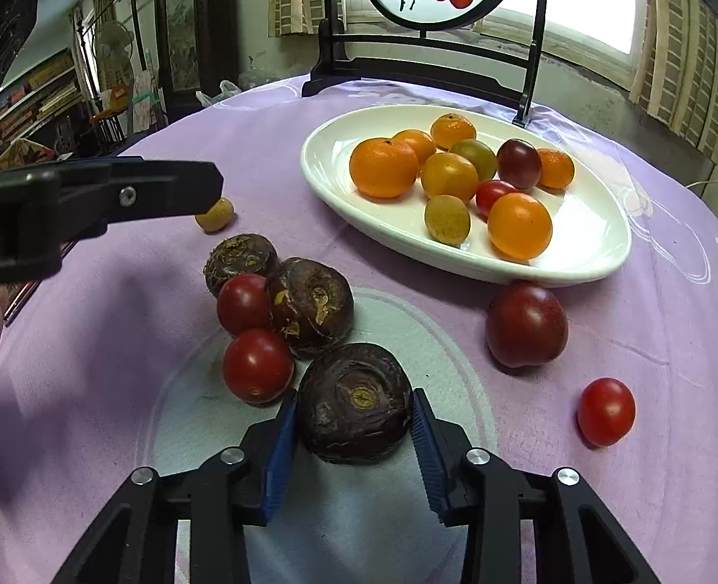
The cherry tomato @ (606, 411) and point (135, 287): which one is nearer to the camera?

The cherry tomato @ (606, 411).

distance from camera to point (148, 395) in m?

About 0.123 m.

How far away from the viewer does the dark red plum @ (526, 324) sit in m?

About 0.114 m.

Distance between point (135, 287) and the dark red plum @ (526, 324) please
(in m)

About 0.225 m.

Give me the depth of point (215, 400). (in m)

About 0.123 m.

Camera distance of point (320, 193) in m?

About 0.164 m.

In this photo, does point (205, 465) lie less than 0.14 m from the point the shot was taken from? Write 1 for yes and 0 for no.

1

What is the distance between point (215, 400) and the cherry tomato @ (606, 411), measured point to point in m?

About 0.173 m.

